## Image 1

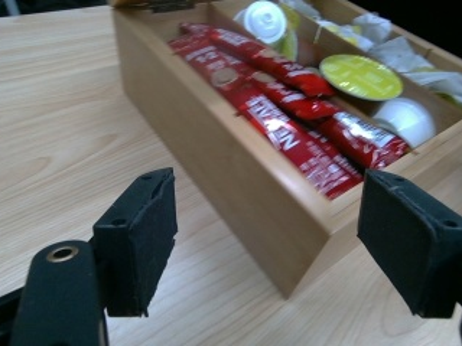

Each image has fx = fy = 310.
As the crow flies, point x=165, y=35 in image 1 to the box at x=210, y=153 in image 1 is 13 cm.
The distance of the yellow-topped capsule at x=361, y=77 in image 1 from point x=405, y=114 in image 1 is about 5 cm.
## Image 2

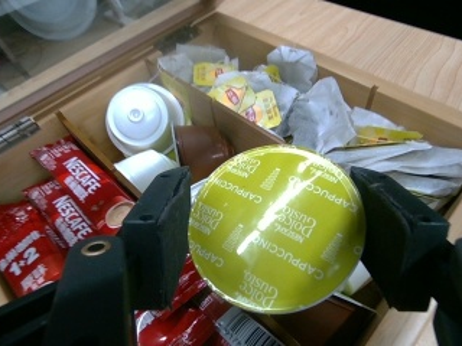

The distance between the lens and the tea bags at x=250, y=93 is 21 cm.
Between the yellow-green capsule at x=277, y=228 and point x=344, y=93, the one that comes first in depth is the yellow-green capsule at x=277, y=228.
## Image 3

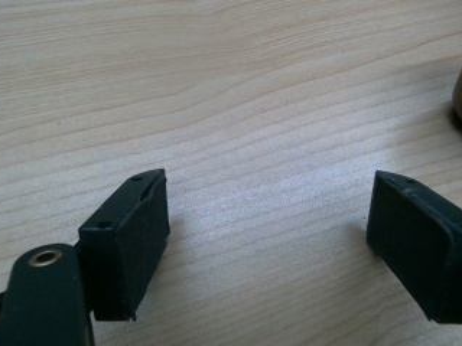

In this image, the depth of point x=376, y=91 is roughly 14 cm.
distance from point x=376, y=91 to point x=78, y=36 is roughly 15 cm
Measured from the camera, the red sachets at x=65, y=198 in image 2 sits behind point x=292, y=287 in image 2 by 10 cm.
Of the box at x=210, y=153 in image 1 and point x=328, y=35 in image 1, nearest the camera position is the box at x=210, y=153 in image 1.
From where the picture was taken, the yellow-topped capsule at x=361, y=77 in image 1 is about 20 cm away.
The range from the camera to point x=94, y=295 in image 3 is 7 cm.
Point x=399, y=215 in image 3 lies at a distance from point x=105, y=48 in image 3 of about 15 cm.
